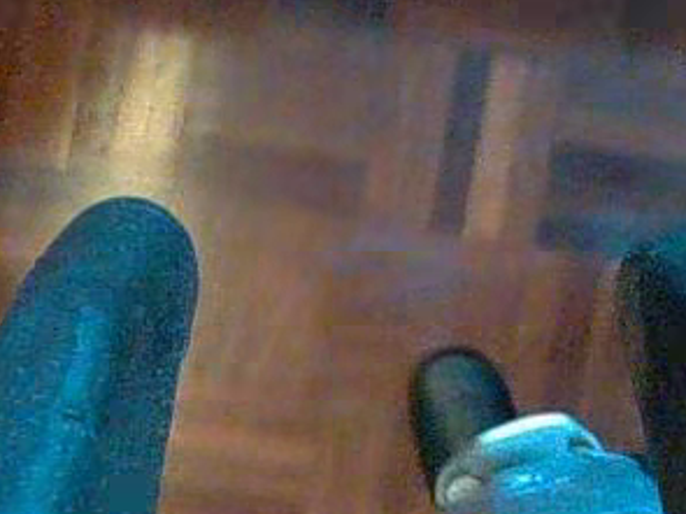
Depth-wise, of point (684,15) and point (647,336), the nearer is point (647,336).
The distance between the lens and point (282,129) is 0.657 m.
The straight-line distance between point (29,61) and point (266,189) is 0.187 m.
The estimated depth of point (29,61) from the camera is 0.651 m.
Point (266,189) has a depth from the camera of 0.663 m.
In camera coordinates, point (308,461) has a depth of 0.693 m.
